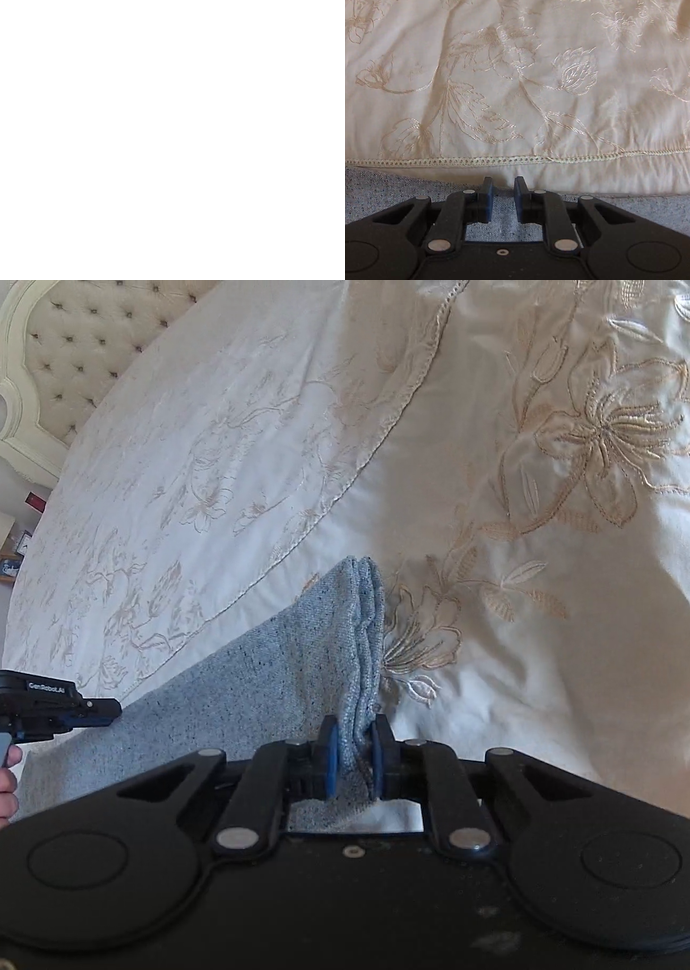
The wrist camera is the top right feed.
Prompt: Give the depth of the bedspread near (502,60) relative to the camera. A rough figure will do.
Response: Looks like 20 centimetres.

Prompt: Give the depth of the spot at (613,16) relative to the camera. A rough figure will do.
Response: Looks like 25 centimetres.

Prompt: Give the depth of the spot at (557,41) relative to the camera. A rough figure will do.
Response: Looks like 22 centimetres.

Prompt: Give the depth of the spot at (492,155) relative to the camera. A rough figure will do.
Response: Looks like 18 centimetres.

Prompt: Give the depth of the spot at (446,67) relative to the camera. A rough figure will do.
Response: Looks like 19 centimetres.

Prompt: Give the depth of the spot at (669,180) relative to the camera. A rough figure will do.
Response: Looks like 22 centimetres.

